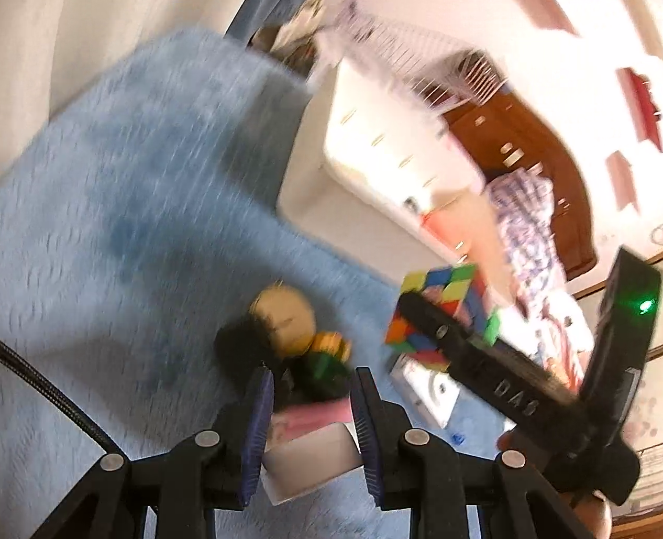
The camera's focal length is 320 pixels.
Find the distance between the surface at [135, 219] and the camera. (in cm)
It's about 21.4 cm away.
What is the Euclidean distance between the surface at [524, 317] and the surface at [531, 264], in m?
Looks like 0.205 m.
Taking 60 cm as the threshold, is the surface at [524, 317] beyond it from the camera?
Yep.
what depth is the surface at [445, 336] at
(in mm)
Roughly 165 mm.
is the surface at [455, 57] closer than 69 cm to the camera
Nope.
